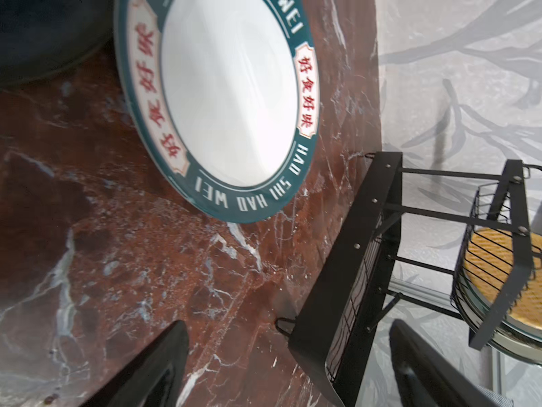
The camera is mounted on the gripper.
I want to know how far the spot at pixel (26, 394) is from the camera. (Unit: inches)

4.9 in

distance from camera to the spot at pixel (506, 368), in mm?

657 mm

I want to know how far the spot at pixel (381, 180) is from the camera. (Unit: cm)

40.7 cm

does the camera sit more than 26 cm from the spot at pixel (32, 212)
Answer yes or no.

No

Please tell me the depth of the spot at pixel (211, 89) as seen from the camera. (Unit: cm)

17.4 cm

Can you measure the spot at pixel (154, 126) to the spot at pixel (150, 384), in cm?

11.5 cm

